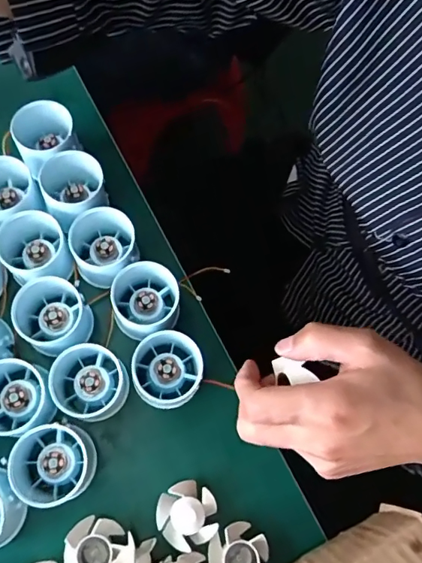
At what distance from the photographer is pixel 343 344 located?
1.012ft

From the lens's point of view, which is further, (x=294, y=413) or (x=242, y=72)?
(x=242, y=72)

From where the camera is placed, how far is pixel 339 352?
0.307 metres

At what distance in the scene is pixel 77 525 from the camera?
1.141ft

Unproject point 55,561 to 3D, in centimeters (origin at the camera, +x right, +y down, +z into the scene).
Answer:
(-11.2, 20.1, 34.4)

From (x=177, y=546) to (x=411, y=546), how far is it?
155 mm

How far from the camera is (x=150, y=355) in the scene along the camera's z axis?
0.390 metres

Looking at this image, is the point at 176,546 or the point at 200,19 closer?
the point at 176,546

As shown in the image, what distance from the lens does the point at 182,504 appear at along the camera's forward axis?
0.353 m

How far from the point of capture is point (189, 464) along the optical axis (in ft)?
1.271

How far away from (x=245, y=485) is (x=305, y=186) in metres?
0.361

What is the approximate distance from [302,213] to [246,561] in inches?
15.30

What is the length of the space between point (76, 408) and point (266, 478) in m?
0.164

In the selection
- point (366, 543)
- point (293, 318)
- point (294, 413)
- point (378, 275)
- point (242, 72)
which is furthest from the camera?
point (242, 72)

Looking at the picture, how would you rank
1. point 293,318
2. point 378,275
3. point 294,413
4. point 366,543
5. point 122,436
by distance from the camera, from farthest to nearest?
point 293,318 > point 378,275 > point 122,436 > point 366,543 > point 294,413

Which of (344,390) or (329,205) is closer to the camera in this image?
(344,390)

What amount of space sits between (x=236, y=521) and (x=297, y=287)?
0.976 feet

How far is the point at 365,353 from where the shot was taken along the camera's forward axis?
0.999 ft

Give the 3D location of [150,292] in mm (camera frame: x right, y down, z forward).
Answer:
(-49, 8, 386)

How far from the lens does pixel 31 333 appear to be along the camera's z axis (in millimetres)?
383

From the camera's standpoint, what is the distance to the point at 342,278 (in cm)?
54.5

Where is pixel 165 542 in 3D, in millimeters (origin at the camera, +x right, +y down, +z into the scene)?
(-33, 188, 351)

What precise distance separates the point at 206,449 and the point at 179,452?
24 millimetres
